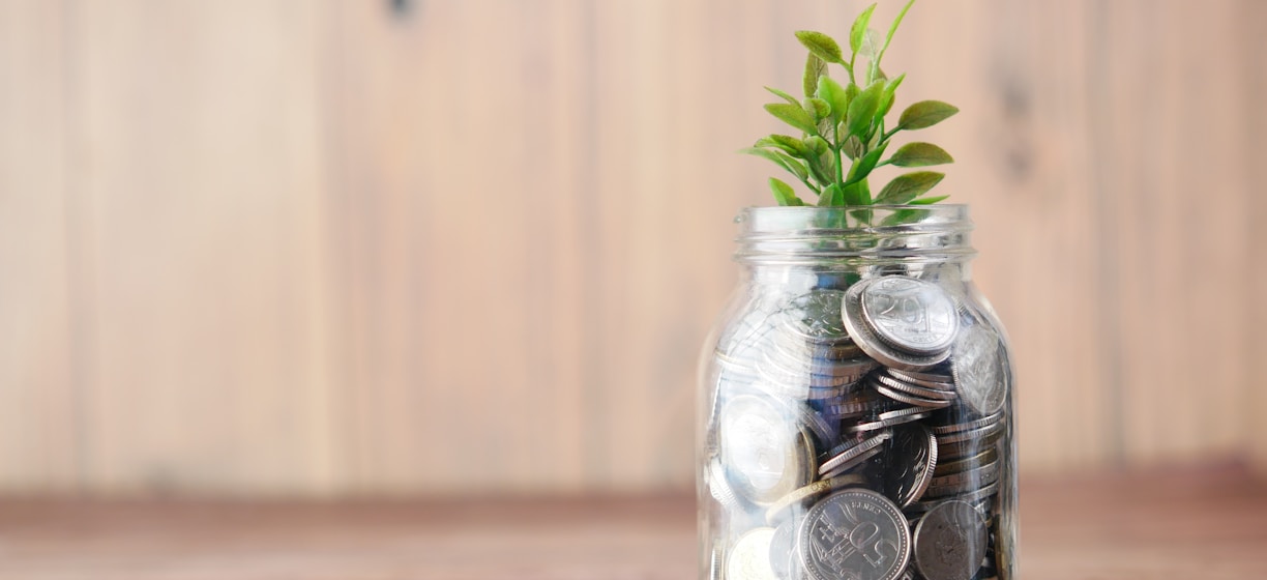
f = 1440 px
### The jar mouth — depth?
365 mm.

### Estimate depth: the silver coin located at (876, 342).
344 mm.

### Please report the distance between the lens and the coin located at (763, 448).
359 mm.

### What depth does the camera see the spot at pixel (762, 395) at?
362 mm.

